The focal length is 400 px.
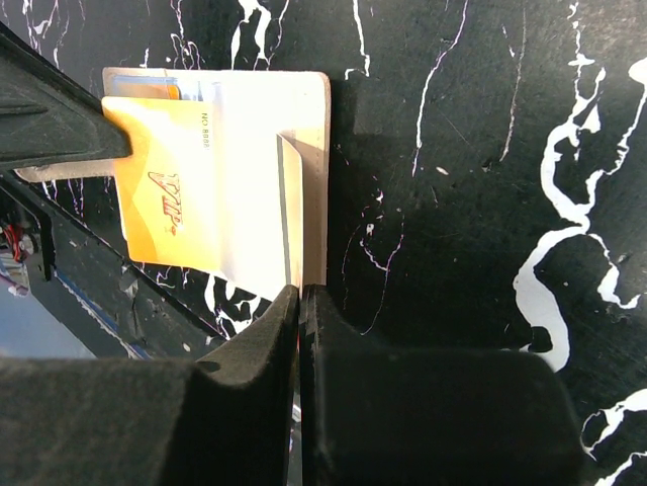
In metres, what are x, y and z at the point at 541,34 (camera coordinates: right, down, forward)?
(0.060, -0.058, 0.108)

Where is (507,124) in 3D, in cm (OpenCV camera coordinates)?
(5.5, -3.7, 11.9)

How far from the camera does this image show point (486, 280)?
13.5 cm

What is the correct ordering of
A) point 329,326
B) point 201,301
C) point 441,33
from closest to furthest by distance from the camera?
point 329,326 → point 441,33 → point 201,301

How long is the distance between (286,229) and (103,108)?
0.103m

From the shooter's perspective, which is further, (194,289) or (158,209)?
(194,289)

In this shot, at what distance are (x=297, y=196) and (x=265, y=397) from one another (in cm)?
11.1

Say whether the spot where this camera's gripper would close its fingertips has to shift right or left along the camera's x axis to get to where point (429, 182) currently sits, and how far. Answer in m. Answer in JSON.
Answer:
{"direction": "right", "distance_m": 0.044}

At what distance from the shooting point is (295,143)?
0.158m

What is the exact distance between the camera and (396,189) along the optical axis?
145 millimetres

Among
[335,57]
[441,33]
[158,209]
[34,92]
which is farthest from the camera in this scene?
[158,209]

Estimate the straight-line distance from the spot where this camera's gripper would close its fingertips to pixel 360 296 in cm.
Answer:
3.0

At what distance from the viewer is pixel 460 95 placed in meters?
0.124

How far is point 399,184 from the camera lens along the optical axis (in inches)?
5.66

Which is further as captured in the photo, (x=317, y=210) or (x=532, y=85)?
(x=317, y=210)

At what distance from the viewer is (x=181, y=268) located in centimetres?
23.9

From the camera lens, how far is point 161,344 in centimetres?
28.2

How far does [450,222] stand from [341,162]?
0.157ft

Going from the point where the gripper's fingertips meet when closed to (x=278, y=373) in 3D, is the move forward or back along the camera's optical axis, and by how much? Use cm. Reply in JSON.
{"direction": "back", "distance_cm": 6.8}

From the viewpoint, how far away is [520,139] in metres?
0.118

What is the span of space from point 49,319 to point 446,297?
0.424 metres

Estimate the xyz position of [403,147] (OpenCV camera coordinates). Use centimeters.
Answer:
(2.8, -3.5, 13.9)

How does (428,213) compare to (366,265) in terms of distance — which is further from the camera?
(366,265)

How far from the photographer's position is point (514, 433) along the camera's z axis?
0.099ft

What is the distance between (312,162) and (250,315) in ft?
0.314

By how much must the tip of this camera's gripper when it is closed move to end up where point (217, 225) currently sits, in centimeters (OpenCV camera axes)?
(-4.5, -2.7, 4.8)

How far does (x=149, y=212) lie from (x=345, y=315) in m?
0.114
